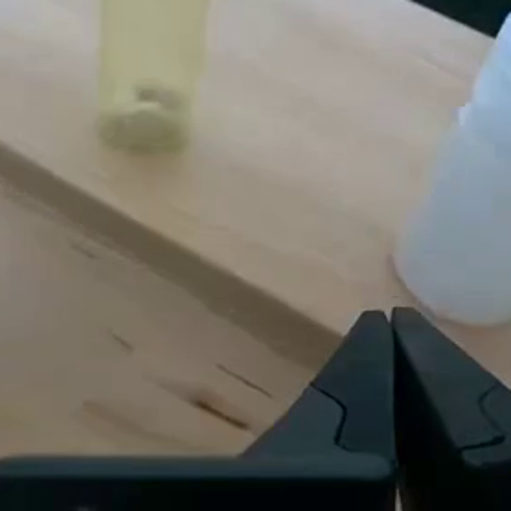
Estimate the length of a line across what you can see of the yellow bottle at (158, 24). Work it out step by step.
Physical size ≈ 2.3 cm
Edge pixels: (102, 23), (205, 26)
Size in pixels = √((205 - 102)² + (26 - 23)²) = 103 px
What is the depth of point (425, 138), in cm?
20.3
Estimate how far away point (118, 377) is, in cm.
27.2
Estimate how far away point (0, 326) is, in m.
0.275
